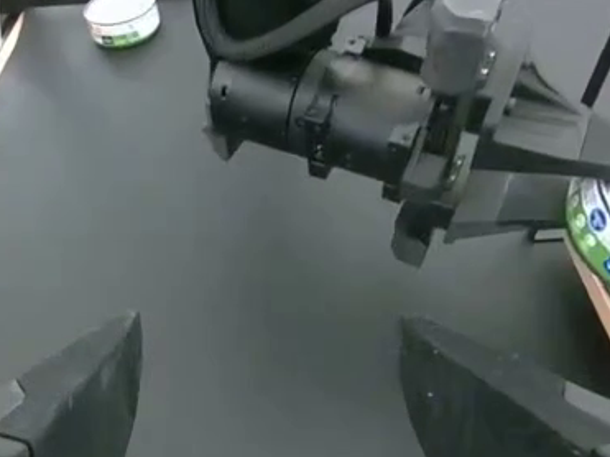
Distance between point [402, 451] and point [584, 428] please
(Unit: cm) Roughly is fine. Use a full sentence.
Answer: The actual distance between point [402, 451] and point [584, 428] is close to 27 cm.
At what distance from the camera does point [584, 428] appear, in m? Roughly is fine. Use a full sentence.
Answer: The depth of point [584, 428] is 0.07 m.
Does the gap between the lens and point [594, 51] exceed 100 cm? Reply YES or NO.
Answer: NO
